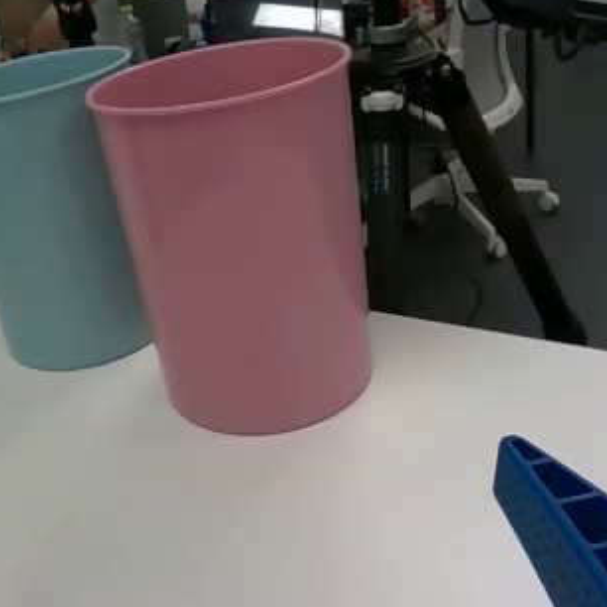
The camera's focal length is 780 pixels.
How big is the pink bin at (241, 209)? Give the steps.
Actual size ≈ 26.5 cm
Edges: (217, 47), (243, 433)
Size in the image = sqrt((243 - 217)^2 + (433 - 47)^2) = 387 px
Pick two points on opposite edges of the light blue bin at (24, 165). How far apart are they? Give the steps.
Actual size ≈ 24.6 cm
Edges: (22, 61), (46, 367)
Size in the image = sqrt((46 - 22)^2 + (367 - 61)^2) = 307 px
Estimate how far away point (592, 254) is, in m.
2.106
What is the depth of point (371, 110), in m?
0.818
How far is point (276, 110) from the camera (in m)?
0.412
